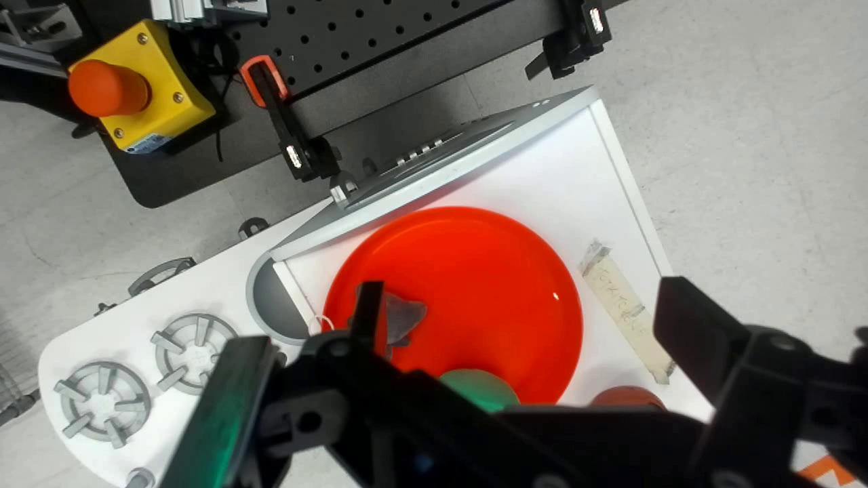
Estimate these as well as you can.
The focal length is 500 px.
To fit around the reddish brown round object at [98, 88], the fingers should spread 3 cm.
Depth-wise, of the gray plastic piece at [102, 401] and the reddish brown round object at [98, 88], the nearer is the reddish brown round object.
